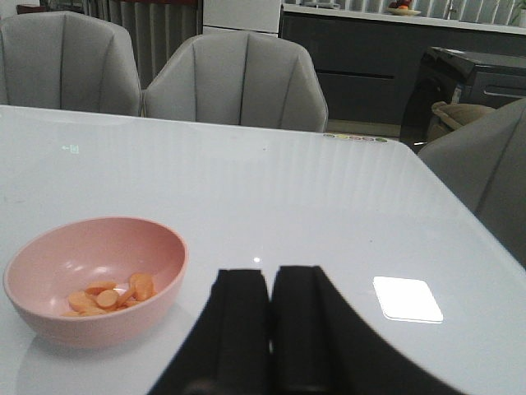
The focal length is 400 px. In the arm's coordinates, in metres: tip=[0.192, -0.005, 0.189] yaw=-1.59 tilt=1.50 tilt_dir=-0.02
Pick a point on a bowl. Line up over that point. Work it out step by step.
Bowl: pixel (80, 253)
Where the gripper would land: (271, 299)
Error right in the picture ≈ -0.157 m
Error up in the picture ≈ 0.209 m
Picture right, in the arm's axes = (cos(yaw), sin(yaw)) = (cos(-1.59), sin(-1.59)) = (-0.019, -1.000)
Picture up, in the arm's axes = (-sin(yaw), cos(yaw)) = (1.000, -0.019)
Move = error right * picture right + error up * picture up = -0.157 * (-0.019, -1.000) + 0.209 * (1.000, -0.019) = (0.212, 0.153) m
New position = tip + move = (0.192, -0.005) + (0.212, 0.153) = (0.404, 0.148) m
Length of the move = sqrt(0.212^2 + 0.153^2) = 0.261 m
Lined up to begin with (within 0.02 m)? 0.261 >= 0.02, so no
